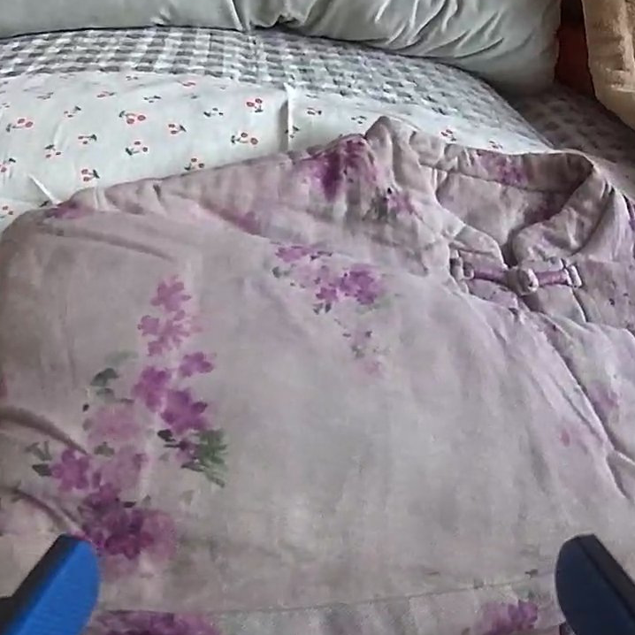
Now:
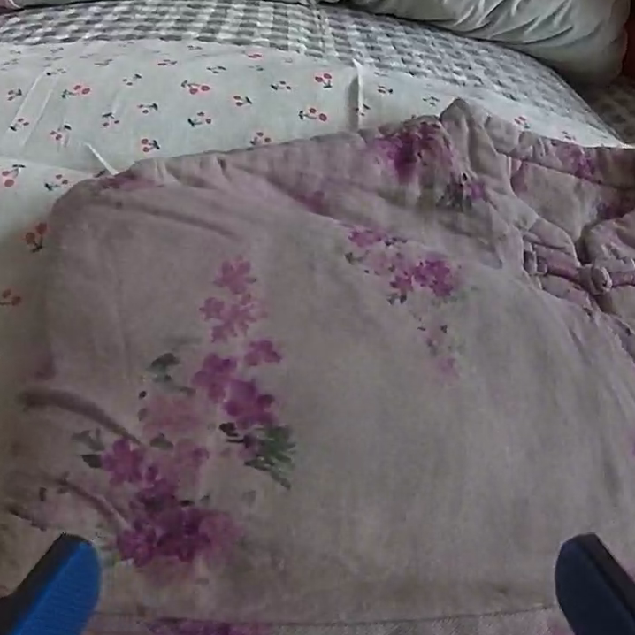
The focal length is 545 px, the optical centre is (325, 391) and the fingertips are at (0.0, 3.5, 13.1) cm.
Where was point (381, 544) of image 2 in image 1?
[312, 534]
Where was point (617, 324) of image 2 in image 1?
[543, 321]
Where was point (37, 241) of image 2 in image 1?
out of view
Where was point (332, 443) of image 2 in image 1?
[264, 443]
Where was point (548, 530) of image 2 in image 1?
[476, 514]
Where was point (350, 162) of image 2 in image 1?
[279, 182]
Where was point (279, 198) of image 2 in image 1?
[211, 220]
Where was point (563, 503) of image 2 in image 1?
[490, 489]
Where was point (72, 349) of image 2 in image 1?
[21, 369]
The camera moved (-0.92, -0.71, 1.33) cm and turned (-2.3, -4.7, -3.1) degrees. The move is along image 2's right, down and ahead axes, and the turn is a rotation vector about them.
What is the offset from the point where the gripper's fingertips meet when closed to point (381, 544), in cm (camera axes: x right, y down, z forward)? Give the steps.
Match in image 1: (312, 534)
Lens distortion: small
With the camera's turn undone = (312, 534) rotated by (2.3, 4.7, 3.1) degrees = (350, 511)
Shift in y = 511 - 544 = -33 px
Pixels from centre = 511 - 391 = 120 px
Depth = (focal length × move down - pixels from centre × move ahead) / shift = (545 × (-0.71) - 120 × 1.33) / (-33) = (-386.95 - 159.6) / (-33) = -546.55 / (-33) = 16.6 cm
Right of the camera ≈ 1.8 cm
Down from the camera ≈ 4.8 cm
From the fingertips = (right, down, depth) - fingertips = (1.8, 4.8, 16.6) - (0.0, 3.5, 13.1) = (1.8, 1.3, 3.5) cm
Between the fingers? no
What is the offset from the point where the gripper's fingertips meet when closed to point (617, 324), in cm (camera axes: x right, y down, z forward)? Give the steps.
Match in image 1: (543, 321)
Lens distortion: too large to triangulate
Depth by eye ≈ 25.7 cm
Right of the camera ≈ 15.4 cm
Down from the camera ≈ -3.5 cm
From the fingertips = (right, down, depth) - fingertips = (15.4, -3.5, 25.7) - (0.0, 3.5, 13.1) = (15.4, -7.0, 12.6) cm
Between the fingers? no
